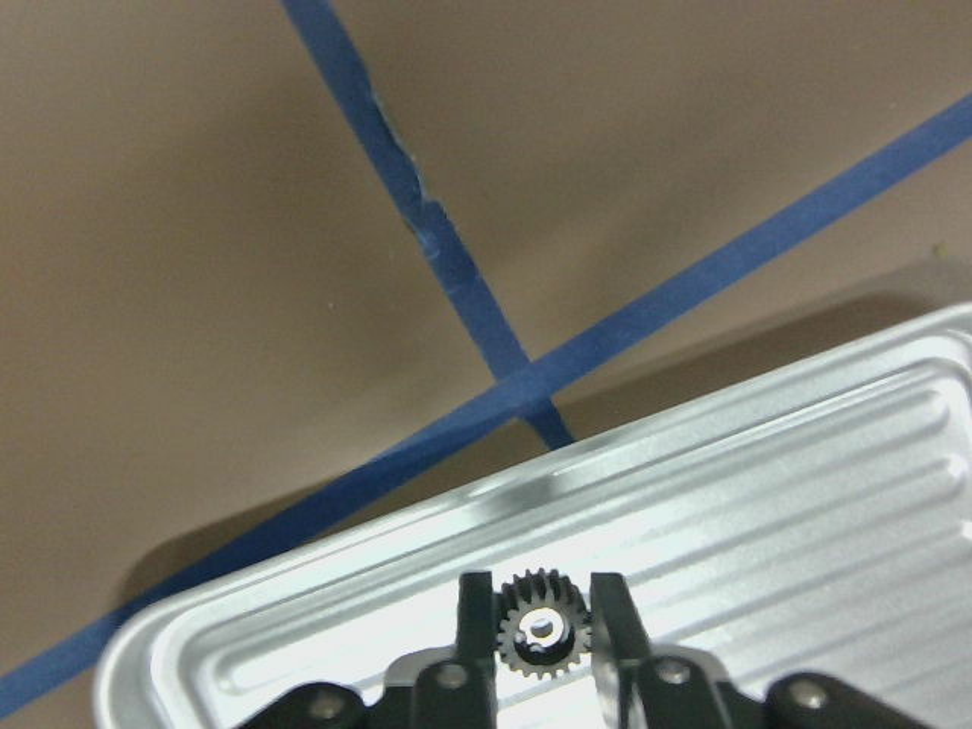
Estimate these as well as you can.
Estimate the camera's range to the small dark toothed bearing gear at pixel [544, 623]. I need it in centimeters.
14.7
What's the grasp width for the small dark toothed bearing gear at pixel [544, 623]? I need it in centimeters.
1.8
